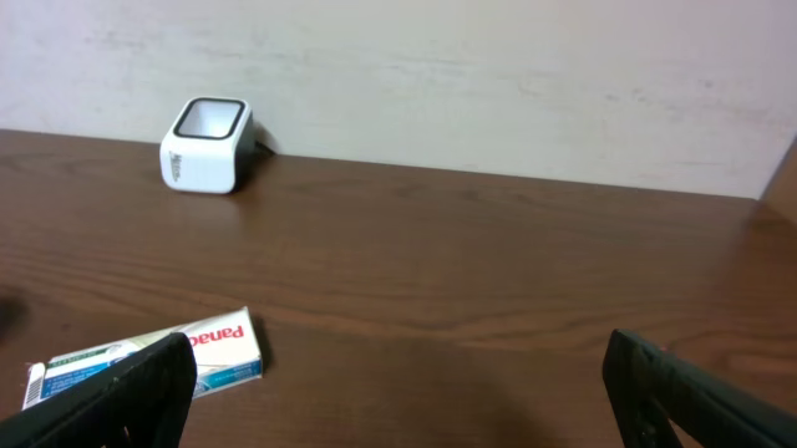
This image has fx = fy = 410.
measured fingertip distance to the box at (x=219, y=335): 21.3 centimetres.
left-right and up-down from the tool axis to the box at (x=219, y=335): Left 11.8 centimetres / down 10.9 centimetres.
